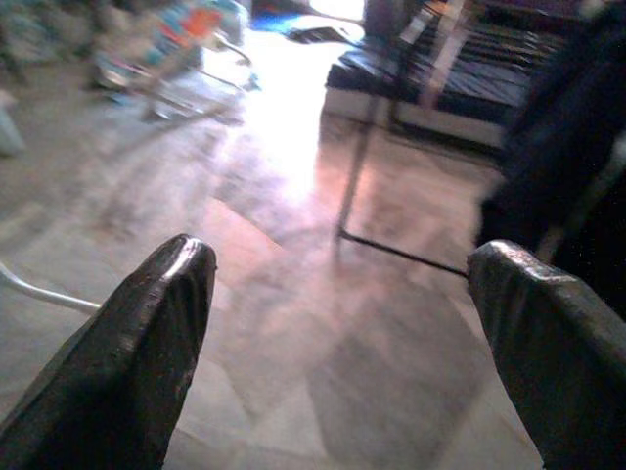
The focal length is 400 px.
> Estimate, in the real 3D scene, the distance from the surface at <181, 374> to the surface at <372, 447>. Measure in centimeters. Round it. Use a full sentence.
The distance of the surface at <181, 374> from the surface at <372, 447> is about 85cm.
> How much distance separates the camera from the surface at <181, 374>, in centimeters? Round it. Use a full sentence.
The distance between the lens and the surface at <181, 374> is 8cm.
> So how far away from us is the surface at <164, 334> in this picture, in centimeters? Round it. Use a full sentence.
In camera coordinates, the surface at <164, 334> has a depth of 7cm.
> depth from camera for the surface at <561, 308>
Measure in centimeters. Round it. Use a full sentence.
Seen from the camera, the surface at <561, 308> lies at a depth of 7cm.
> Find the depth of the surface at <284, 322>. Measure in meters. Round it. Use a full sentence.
The distance between the lens and the surface at <284, 322> is 0.98m.
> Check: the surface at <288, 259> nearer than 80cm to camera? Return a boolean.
False
